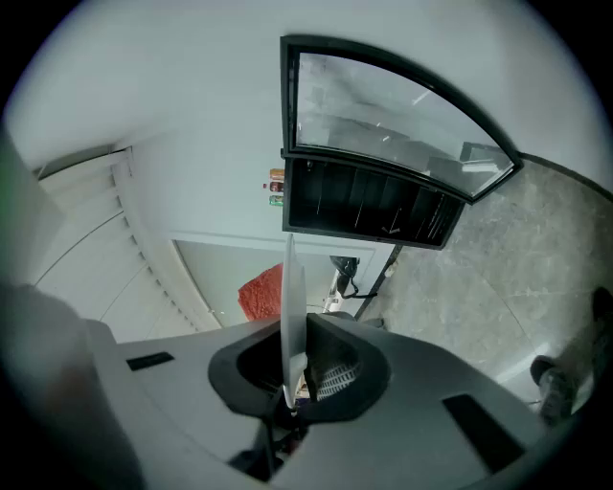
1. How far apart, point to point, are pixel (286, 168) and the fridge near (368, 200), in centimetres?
I'd say 61.5 cm.
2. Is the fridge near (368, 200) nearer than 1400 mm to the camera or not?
Yes
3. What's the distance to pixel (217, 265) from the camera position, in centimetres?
Depth: 159.5 cm.
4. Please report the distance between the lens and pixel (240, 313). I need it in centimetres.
Around 216.9 cm.
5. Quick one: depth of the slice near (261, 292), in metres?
0.142 m, roughly.
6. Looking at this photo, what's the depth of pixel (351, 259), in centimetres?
About 133.2 cm from the camera.
